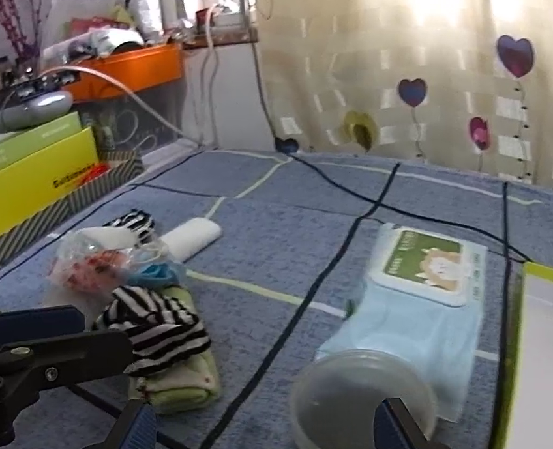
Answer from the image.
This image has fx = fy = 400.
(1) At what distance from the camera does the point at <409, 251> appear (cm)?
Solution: Around 26.7cm
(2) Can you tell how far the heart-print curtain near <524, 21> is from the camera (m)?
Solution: Around 0.447m
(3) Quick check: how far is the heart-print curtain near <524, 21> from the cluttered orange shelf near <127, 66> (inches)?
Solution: Around 25.3in
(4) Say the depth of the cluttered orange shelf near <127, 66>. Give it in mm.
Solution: Around 644mm
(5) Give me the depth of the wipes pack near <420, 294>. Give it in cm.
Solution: Around 22.3cm
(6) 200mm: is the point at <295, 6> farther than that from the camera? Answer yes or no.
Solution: Yes
